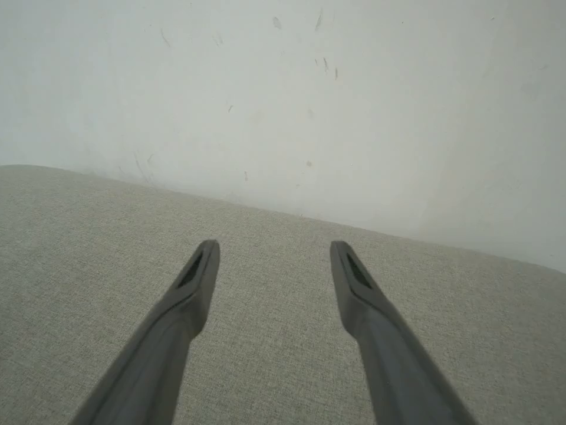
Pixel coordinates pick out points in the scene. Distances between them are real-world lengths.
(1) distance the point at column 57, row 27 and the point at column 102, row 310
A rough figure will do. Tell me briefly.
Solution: It comes to 59cm.
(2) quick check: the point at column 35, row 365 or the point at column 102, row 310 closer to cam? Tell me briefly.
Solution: The point at column 35, row 365, I think.
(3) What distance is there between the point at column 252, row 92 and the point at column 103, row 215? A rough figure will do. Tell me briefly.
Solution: Straight line: 30cm.
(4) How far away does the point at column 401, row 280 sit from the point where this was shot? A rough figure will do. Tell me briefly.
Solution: 33cm, roughly.
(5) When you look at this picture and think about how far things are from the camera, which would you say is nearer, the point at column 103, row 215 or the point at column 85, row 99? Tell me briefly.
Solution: I'd say the point at column 103, row 215.
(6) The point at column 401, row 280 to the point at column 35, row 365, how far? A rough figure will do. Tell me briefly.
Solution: It comes to 35cm.
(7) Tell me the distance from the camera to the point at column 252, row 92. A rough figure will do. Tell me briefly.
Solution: About 49cm from the camera.
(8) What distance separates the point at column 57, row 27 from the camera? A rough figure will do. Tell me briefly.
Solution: Estimated at 53cm.
